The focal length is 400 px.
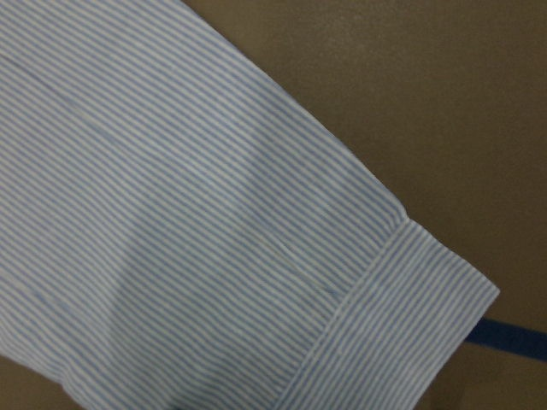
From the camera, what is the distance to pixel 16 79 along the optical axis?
0.468 ft

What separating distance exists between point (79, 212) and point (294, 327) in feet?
0.289

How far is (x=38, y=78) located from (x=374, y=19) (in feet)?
0.398

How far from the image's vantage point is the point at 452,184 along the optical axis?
0.137m

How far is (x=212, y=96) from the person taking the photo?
0.457ft

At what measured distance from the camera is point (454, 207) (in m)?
0.137

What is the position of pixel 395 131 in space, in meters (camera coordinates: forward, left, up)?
(0.137, -0.042, 0.025)

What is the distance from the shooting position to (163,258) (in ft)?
0.465

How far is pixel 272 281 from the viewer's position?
140mm

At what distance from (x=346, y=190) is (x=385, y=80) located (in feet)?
0.133

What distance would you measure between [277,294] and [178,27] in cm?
10.0

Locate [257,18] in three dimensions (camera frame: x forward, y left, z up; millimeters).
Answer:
(138, 6, 65)

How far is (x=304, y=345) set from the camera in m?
0.140

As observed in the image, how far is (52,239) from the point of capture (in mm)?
144

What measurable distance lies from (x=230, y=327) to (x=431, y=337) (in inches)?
2.78

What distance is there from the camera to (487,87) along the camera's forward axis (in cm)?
13.6

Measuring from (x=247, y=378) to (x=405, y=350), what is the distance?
0.186 feet

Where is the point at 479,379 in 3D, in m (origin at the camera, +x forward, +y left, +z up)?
(0.138, -0.072, -0.062)
